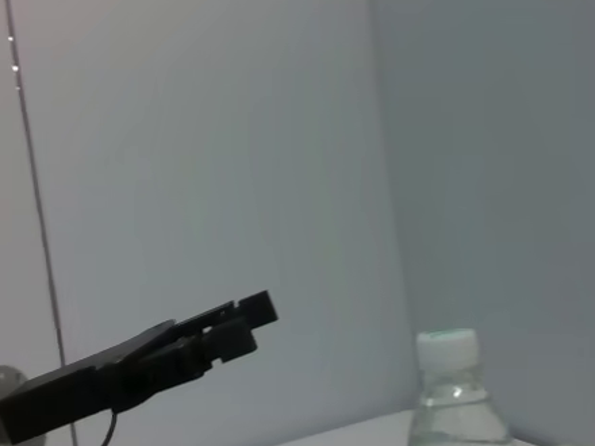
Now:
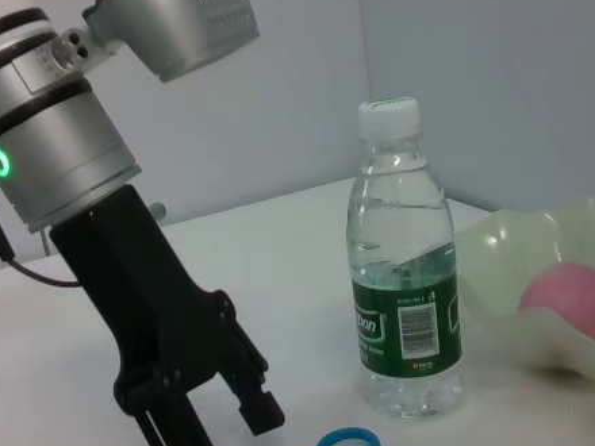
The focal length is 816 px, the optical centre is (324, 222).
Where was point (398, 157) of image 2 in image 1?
[458, 388]
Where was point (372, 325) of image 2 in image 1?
out of view
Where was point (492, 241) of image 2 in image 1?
out of view
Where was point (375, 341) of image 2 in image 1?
out of view
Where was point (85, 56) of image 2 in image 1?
moved
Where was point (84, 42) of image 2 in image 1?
moved
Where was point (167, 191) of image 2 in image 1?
[211, 428]
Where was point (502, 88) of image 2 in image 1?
[549, 320]
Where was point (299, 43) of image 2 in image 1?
[344, 279]
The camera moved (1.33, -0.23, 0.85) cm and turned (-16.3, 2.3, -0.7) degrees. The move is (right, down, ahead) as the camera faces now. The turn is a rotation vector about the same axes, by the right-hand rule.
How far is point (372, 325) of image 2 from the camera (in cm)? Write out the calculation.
Match in image 1: out of view, so can't triangulate
Depth by eye ≈ 45.6 cm
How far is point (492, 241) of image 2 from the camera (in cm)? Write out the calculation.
Match in image 1: out of view, so can't triangulate
Depth by eye ≈ 59.4 cm
